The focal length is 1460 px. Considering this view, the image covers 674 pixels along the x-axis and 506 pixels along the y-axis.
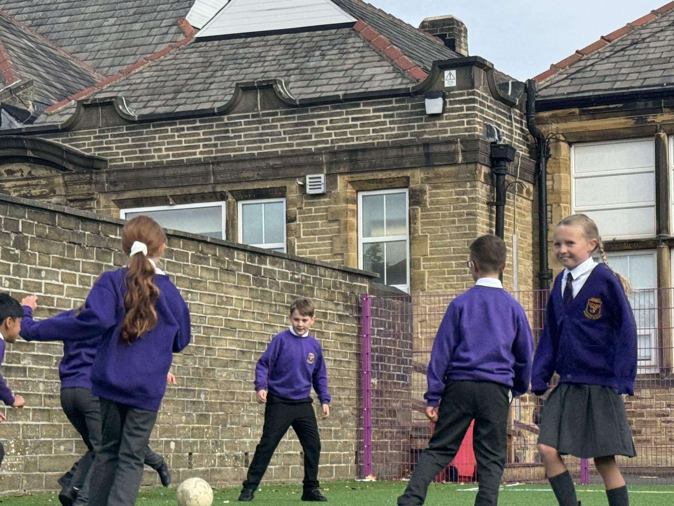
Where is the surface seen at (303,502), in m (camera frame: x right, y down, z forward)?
(-0.30, 2.22, 12.90)

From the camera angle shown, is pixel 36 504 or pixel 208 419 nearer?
pixel 36 504

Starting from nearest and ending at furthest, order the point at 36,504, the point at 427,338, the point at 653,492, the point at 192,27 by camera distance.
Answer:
the point at 36,504
the point at 653,492
the point at 427,338
the point at 192,27

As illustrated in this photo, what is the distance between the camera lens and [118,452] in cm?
732

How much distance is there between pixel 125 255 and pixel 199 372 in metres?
2.78

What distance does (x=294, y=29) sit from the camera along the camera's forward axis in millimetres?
26767

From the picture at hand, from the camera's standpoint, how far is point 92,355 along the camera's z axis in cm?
1012

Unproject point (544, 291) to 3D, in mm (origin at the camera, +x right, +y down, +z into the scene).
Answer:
(3118, 580, 22158)

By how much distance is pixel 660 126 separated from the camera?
24.3m

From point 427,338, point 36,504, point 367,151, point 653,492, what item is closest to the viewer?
point 36,504

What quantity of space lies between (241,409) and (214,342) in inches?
37.5

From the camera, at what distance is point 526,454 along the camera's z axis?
21137mm

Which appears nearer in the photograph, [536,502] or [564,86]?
[536,502]

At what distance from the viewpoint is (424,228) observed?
23.1 meters

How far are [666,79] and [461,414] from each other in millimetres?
16994

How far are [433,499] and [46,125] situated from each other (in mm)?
14053

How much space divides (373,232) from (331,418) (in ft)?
20.0

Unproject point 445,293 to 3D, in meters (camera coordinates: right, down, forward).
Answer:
(1.54, 0.57, 20.81)

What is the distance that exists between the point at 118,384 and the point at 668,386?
1370 cm

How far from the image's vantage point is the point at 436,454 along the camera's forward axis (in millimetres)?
8564

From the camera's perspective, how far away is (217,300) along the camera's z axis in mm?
16296

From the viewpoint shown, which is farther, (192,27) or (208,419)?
(192,27)

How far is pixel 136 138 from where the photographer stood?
24.7m
